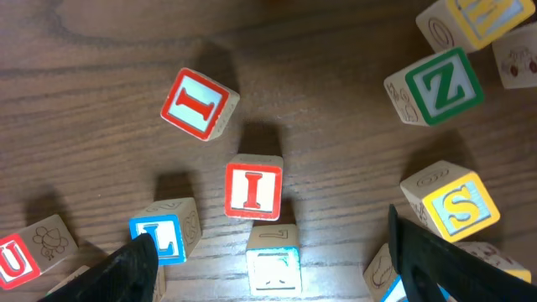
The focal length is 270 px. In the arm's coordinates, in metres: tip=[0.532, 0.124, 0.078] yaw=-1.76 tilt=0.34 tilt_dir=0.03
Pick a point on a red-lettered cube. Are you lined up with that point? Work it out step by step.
Red-lettered cube: pixel (254, 171)
Where the gripper would land: (273, 206)
Offset right in the picture ~ -0.010 m
Offset up in the picture ~ 0.019 m
Picture right, in the arm's axes = (cos(yaw), sin(yaw)) = (cos(-1.76), sin(-1.76)) = (-0.188, -0.982)
Picture up, in the arm's axes = (-sin(yaw), cos(yaw)) = (0.982, -0.188)
Move = offset right * picture right + offset up * picture up = -0.010 * (-0.188, -0.982) + 0.019 * (0.982, -0.188) = (0.021, 0.006) m
Goal = tip + move = (0.532, 0.124) + (0.021, 0.006) = (0.553, 0.130) m
Length of the move = sqrt(0.021**2 + 0.006**2) = 0.022 m
Lined up (within 0.02 m)? 0.022 >= 0.02, so no
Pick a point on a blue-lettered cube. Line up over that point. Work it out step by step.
Blue-lettered cube: pixel (273, 254)
Where the gripper would land: (273, 206)
Offset right in the picture ~ 0.000 m
Offset up in the picture ~ -0.028 m
Picture right, in the arm's axes = (cos(yaw), sin(yaw)) = (cos(-1.76), sin(-1.76)) = (-0.188, -0.982)
Picture up, in the arm's axes = (-sin(yaw), cos(yaw)) = (0.982, -0.188)
Move = offset right * picture right + offset up * picture up = 0.000 * (-0.188, -0.982) + (-0.028) * (0.982, -0.188) = (-0.027, 0.005) m
Goal = tip + move = (0.532, 0.124) + (-0.027, 0.005) = (0.505, 0.129) m
Length of the move = sqrt((-0.027)**2 + 0.005**2) = 0.027 m
Lined up before the move (within 0.02 m)? 0.027 >= 0.02, so no
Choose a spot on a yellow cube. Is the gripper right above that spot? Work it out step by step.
Yellow cube: pixel (445, 191)
Where the gripper would land: (273, 206)
Offset right in the picture ~ 0.089 m
Offset up in the picture ~ 0.010 m
Picture right, in the arm's axes = (cos(yaw), sin(yaw)) = (cos(-1.76), sin(-1.76)) = (-0.188, -0.982)
Picture up, in the arm's axes = (-sin(yaw), cos(yaw)) = (0.982, -0.188)
Move = offset right * picture right + offset up * picture up = 0.089 * (-0.188, -0.982) + 0.010 * (0.982, -0.188) = (-0.007, -0.089) m
Goal = tip + move = (0.532, 0.124) + (-0.007, -0.089) = (0.525, 0.035) m
Length of the move = sqrt((-0.007)**2 + (-0.089)**2) = 0.089 m
Lined up (within 0.02 m)? 0.089 >= 0.02, so no
